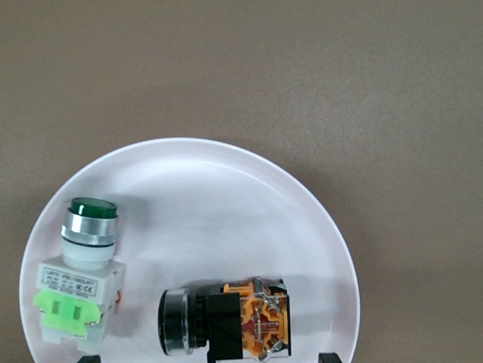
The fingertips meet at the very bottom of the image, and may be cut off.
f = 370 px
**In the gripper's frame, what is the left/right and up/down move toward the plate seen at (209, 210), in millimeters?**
Left 2 millimetres, up 64 millimetres.

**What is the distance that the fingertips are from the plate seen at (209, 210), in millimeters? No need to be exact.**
Around 80 millimetres.

